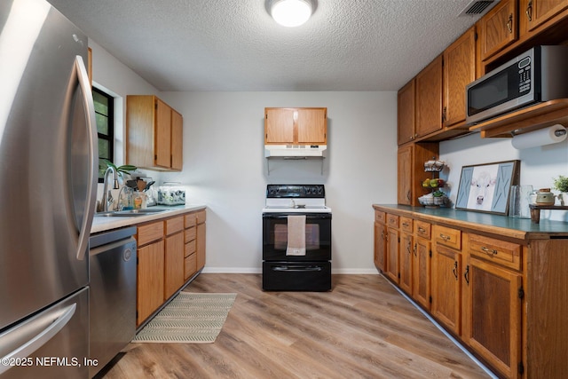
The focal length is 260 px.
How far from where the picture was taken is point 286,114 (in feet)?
10.2

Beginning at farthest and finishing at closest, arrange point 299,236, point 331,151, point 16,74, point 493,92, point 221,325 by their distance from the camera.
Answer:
point 331,151, point 299,236, point 221,325, point 493,92, point 16,74

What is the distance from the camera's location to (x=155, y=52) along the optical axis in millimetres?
2432

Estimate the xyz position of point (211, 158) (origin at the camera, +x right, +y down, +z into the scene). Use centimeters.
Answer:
(-96, -41, 344)

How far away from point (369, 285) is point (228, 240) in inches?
71.5

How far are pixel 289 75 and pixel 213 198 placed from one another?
5.88 feet

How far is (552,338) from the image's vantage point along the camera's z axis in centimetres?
126

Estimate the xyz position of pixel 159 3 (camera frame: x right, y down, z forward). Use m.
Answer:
(-0.86, -1.28, 1.79)

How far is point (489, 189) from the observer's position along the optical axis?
222 cm

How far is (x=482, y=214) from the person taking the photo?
83.8 inches

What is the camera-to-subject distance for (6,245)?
32.2 inches

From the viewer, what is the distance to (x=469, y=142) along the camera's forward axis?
2555mm

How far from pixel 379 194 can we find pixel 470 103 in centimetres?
165

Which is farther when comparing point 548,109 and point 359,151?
point 359,151

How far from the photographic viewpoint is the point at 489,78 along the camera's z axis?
1.75 metres

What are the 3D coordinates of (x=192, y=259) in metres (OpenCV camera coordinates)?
(-1.04, 0.79, 2.93)

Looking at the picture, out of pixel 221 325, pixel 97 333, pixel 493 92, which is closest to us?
pixel 97 333

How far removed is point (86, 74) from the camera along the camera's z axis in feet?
3.56

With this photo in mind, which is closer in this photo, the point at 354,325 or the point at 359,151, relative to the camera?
the point at 354,325

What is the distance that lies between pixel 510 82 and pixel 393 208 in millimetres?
1536

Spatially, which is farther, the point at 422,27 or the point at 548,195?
the point at 422,27

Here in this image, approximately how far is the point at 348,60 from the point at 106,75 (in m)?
2.30

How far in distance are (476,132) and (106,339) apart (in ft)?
10.8
